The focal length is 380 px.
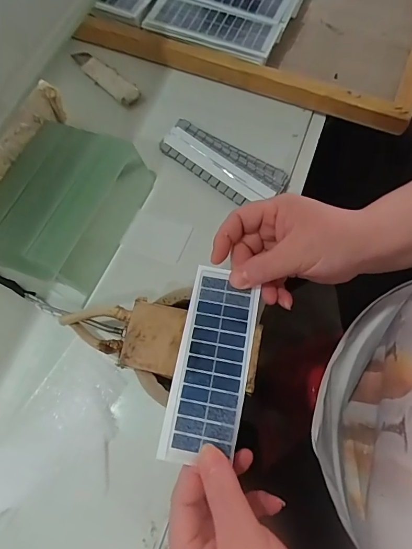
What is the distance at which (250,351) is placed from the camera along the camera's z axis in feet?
0.925

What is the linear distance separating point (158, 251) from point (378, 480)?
251 mm

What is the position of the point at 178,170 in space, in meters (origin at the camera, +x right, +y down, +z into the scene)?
(-0.029, -0.108, 0.397)

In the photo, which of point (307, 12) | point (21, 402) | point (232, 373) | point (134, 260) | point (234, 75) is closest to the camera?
point (232, 373)

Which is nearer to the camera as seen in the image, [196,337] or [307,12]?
[196,337]

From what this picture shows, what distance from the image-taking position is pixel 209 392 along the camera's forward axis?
269 mm

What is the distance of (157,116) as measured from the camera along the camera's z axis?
1.415 ft

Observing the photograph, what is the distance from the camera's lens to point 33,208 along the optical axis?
37.4cm

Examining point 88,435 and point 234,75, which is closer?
point 88,435

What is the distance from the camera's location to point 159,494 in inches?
11.20

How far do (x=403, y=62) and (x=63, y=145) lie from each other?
1.297ft

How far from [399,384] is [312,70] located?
0.355m

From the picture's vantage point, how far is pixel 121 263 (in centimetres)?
35.9

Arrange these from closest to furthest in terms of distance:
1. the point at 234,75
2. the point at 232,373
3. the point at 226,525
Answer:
the point at 226,525, the point at 232,373, the point at 234,75

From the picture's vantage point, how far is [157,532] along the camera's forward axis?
10.85 inches

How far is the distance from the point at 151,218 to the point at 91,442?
0.664ft

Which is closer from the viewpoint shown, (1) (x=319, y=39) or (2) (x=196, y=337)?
(2) (x=196, y=337)

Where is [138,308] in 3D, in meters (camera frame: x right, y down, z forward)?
(-0.053, 0.026, 0.297)

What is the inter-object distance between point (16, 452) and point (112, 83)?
37.8cm

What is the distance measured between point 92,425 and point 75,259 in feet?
0.546

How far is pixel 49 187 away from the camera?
0.374 metres

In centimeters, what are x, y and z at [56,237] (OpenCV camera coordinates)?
(-15.0, -3.7, 38.3)

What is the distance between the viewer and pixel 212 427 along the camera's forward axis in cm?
25.9
